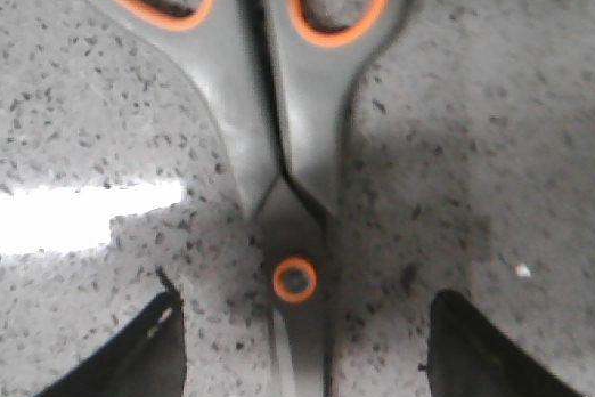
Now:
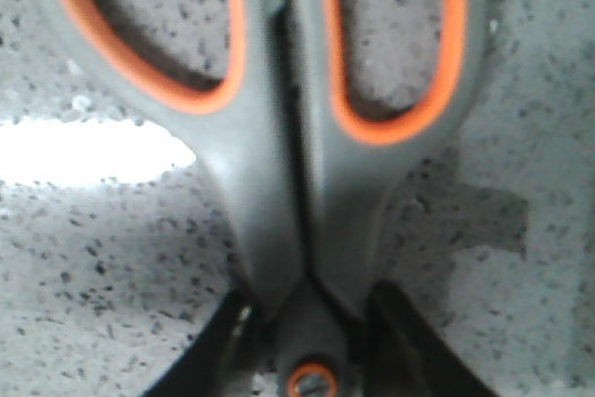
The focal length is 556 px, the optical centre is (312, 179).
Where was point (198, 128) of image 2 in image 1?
[181, 42]
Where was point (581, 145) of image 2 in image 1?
[506, 42]
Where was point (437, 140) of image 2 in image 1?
[379, 37]
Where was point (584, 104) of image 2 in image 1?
[503, 6]
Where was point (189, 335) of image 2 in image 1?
[188, 243]
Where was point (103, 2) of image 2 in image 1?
out of view
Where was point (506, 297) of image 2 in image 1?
[461, 185]
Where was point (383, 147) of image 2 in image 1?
[335, 46]
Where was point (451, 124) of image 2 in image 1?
[390, 22]
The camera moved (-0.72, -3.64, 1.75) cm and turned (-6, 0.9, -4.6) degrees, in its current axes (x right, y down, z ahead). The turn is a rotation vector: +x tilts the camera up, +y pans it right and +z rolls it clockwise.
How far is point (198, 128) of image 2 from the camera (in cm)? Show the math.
Same point in image 1: (181, 42)
Lens distortion: small
Without the rotation = (181, 42) rotated by (6, -0.9, 4.6) degrees = (181, -33)
Disparity in y = -33 − 128 = -161 px
Pixels from centre = -33 − 179 = -212 px
Depth = (focal length × move down − pixels from centre × move ahead) / disparity = (556 × (-3.64) − (-212) × 1.75) / (-161) = (-2023.84 − (-371)) / (-161) = -1652.84 / (-161) = 10.3 cm
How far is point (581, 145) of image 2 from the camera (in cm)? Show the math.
Same point in image 1: (506, 42)
Lens distortion: small
Without the rotation = (506, 42) rotated by (6, -0.9, 4.6) degrees = (515, -4)
Disparity in y = -4 − 145 = -149 px
Pixels from centre = -4 − 179 = -183 px
Depth = (focal length × move down − pixels from centre × move ahead) / disparity = (556 × (-3.64) − (-183) × 1.75) / (-149) = (-2023.84 − (-320.25)) / (-149) = -1703.59 / (-149) = 11.4 cm
